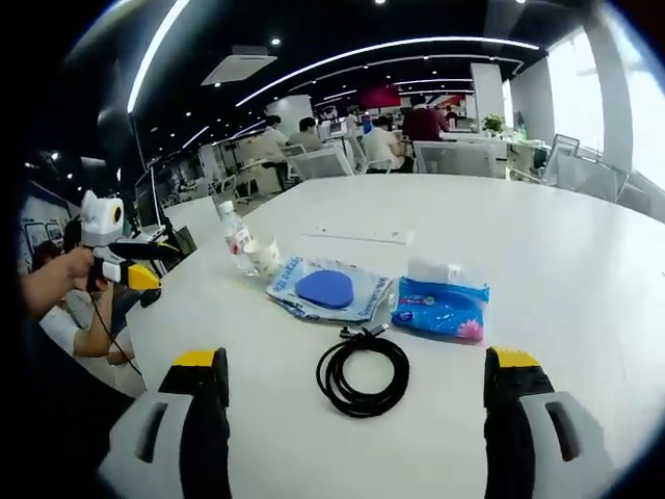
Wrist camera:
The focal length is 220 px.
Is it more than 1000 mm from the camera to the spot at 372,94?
Yes.
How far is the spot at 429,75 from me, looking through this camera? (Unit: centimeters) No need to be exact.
In camera coordinates, the spot at 429,75 has a depth of 383 cm.
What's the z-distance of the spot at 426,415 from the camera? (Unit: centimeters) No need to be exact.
Along the camera's viewing axis, the spot at 426,415 is 19 cm out.
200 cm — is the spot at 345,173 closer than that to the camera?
Yes.
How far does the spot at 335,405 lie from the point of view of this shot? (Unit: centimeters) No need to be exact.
Seen from the camera, the spot at 335,405 lies at a depth of 22 cm.
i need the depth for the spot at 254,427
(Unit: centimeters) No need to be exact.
From the viewpoint of this photo, the spot at 254,427 is 19 cm away.
